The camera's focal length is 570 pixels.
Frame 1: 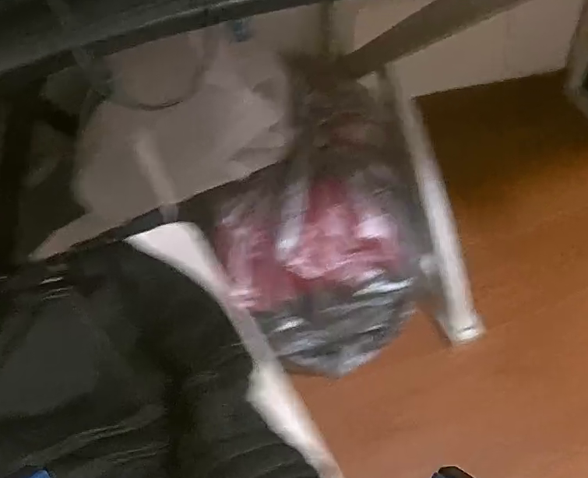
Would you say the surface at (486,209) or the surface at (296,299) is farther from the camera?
surface at (486,209)
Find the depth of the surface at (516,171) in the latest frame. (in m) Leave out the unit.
1.32
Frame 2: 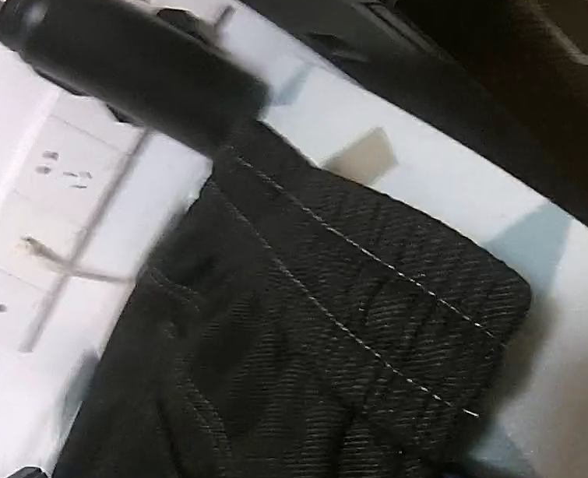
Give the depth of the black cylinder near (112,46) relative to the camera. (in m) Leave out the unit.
0.41
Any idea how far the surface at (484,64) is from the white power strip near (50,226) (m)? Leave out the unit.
0.43
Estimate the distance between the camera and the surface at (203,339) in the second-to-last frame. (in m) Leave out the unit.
0.43
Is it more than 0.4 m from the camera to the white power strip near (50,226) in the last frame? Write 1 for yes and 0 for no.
1
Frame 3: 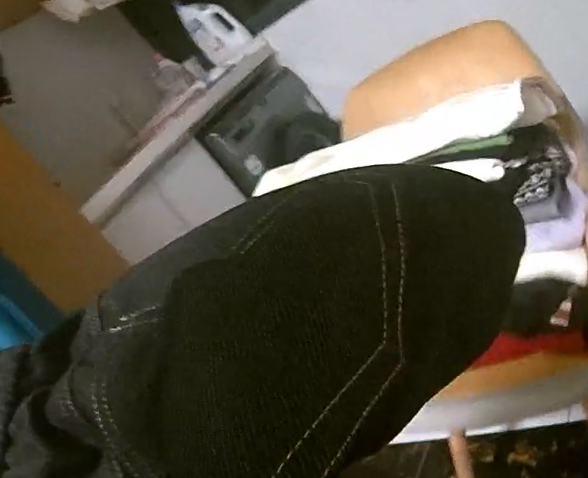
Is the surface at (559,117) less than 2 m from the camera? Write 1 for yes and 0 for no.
1
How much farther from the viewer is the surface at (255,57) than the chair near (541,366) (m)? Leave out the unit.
1.56
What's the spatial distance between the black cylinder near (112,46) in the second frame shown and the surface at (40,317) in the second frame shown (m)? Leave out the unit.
0.30
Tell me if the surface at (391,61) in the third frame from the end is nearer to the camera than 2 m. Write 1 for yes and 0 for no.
1
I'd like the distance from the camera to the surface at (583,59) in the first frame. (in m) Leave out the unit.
1.44
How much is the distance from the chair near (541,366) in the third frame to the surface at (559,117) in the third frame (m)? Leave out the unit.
0.40
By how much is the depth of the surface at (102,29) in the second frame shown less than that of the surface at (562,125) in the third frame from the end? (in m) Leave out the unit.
1.03
